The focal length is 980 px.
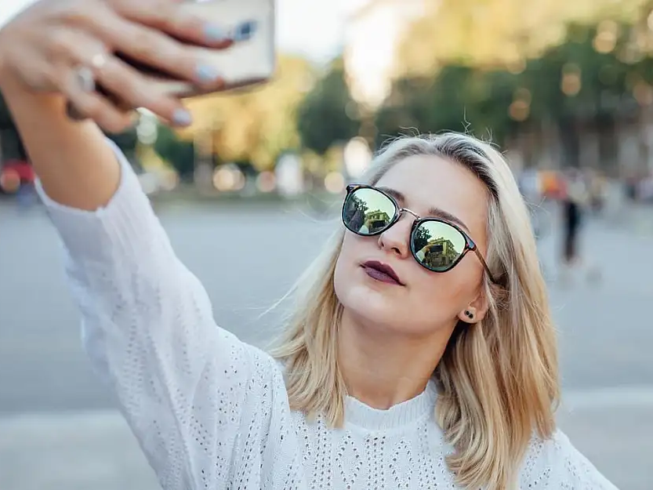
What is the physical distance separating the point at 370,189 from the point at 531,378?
58 centimetres

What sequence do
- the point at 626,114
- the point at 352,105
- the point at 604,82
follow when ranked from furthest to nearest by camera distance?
the point at 352,105 → the point at 626,114 → the point at 604,82

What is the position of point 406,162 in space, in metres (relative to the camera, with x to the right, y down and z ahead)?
(0.18, -0.18, 2.18)

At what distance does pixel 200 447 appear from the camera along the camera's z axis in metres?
1.78

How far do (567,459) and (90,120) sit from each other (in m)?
1.43

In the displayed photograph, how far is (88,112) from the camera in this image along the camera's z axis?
1.02 m

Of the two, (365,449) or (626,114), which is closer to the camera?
(365,449)

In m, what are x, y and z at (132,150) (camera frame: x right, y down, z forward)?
(-13.29, -6.43, 67.06)

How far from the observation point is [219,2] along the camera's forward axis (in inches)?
40.0

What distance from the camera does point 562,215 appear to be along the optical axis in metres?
15.7

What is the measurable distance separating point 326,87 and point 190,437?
227 feet

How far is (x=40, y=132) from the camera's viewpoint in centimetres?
124

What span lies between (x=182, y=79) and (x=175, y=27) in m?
0.05

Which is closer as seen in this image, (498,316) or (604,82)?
(498,316)

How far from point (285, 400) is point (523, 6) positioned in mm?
46087

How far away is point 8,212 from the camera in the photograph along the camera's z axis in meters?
44.9

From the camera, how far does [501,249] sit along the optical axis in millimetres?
2168

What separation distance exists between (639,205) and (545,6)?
11666 mm

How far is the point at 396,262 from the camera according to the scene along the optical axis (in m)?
1.98

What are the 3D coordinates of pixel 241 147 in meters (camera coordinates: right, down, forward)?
(-5.63, -6.51, 65.12)

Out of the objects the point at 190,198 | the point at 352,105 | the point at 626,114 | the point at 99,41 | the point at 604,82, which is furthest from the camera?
the point at 352,105

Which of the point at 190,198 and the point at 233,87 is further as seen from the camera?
the point at 190,198

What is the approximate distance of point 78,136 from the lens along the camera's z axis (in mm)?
1277
